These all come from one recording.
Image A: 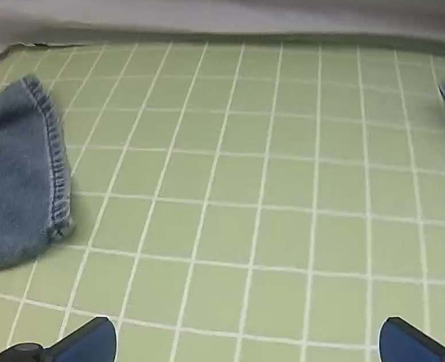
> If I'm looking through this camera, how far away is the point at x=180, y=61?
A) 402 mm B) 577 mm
A
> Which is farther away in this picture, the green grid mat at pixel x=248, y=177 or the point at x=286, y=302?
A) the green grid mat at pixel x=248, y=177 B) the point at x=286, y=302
A
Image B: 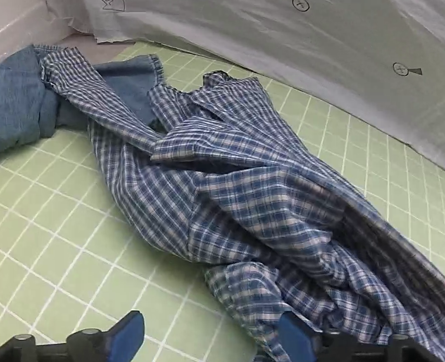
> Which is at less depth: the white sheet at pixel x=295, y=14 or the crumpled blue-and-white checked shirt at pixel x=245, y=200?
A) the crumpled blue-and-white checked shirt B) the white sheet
A
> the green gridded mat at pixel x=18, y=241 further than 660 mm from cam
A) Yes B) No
B
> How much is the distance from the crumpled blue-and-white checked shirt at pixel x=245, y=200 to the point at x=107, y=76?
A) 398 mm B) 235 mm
A
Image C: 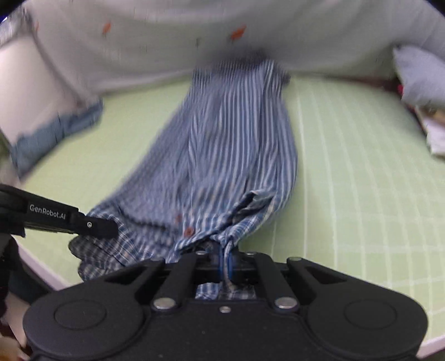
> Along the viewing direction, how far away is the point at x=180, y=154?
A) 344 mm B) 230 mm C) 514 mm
A
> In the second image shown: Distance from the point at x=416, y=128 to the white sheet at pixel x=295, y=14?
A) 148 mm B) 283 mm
B
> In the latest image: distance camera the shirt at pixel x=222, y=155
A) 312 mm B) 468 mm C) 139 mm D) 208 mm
A
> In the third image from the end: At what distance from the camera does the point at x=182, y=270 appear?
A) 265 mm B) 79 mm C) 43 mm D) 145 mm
A
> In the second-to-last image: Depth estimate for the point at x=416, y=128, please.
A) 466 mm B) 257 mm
A
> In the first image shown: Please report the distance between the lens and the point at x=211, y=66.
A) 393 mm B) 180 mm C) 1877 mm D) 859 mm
A
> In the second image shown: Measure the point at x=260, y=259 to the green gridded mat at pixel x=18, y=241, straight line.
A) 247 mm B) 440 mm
A
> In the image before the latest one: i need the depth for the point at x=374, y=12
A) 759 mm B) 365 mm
B
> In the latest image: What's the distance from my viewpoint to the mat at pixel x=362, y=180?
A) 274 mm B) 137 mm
A
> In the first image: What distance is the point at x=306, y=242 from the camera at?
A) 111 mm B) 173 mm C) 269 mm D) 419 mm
C
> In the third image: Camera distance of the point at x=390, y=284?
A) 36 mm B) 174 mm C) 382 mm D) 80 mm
B
